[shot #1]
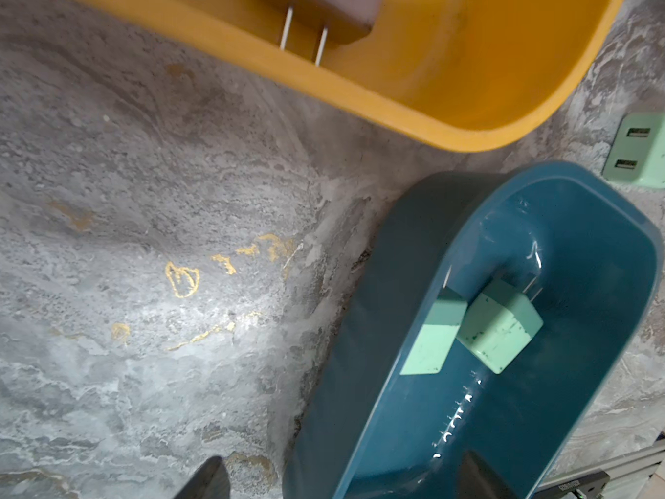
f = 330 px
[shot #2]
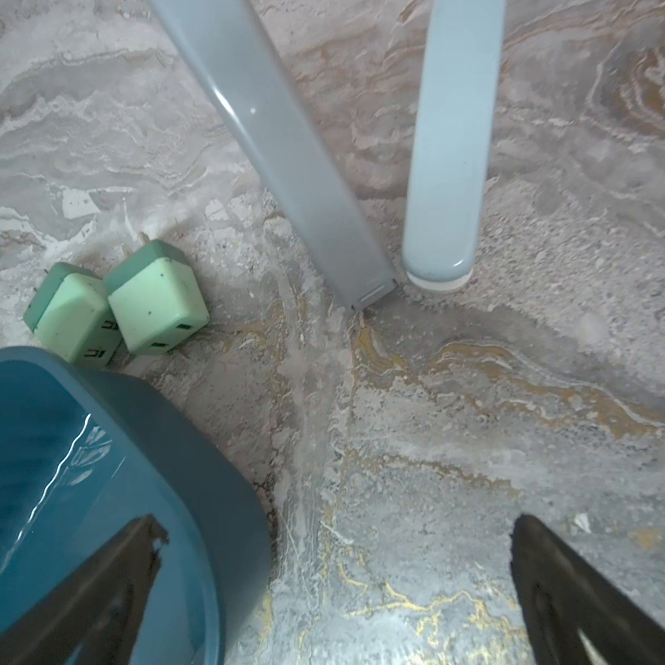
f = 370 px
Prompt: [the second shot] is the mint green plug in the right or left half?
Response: left

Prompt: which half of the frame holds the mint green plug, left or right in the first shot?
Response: right

